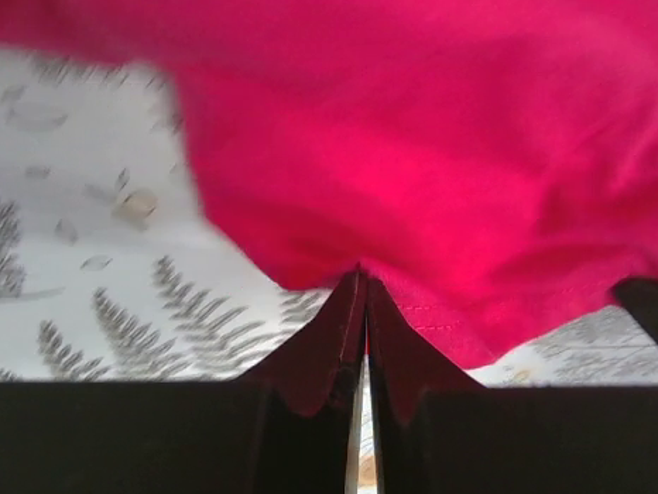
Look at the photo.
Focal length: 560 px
Operator: From this vantage point, how far off is the point at [64, 139]? [m]
Robot: 0.132 m
Operator: Taking 0.2 m as the threshold, is the point at [202, 275] beyond it from the camera?
Robot: No
Operator: Is the gap between the camera and the point at [199, 306] smaller than 0.43 m?
Robot: Yes
Operator: Depth to the point at [257, 343], please. [m]
Robot: 0.193 m
Operator: Measure the point at [64, 139] to the point at [201, 75], straight line. [m]
Robot: 0.035 m
Operator: How far into the scene is the point at [201, 75], counting from the camera? [m]
Robot: 0.132 m
Operator: How far is the point at [654, 157] from me, looking through this camera? [m]
Robot: 0.183 m
